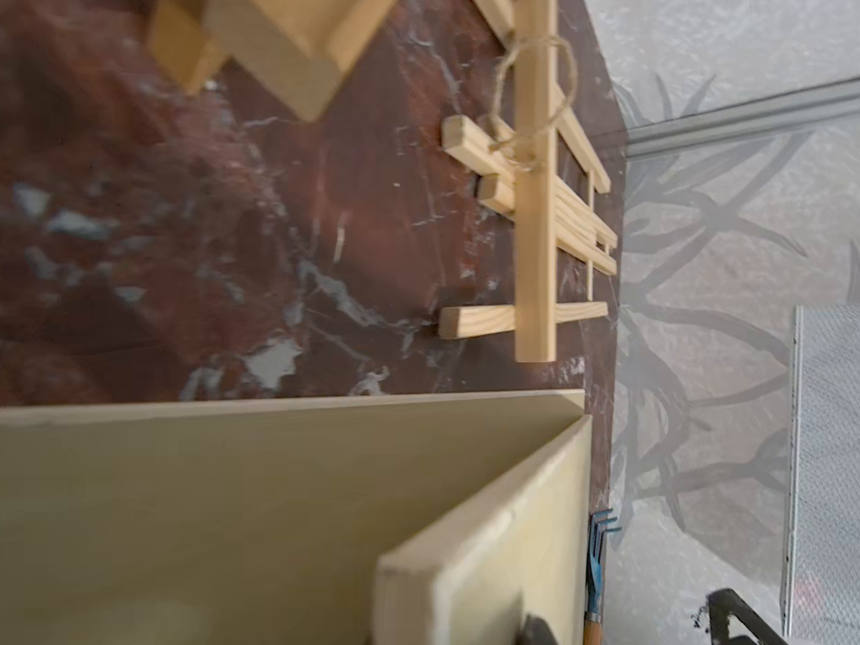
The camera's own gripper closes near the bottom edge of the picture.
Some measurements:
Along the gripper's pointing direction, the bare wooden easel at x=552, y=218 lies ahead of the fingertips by 231 mm.
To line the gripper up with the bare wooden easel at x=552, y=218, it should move 56 mm to the right and 43 mm up.
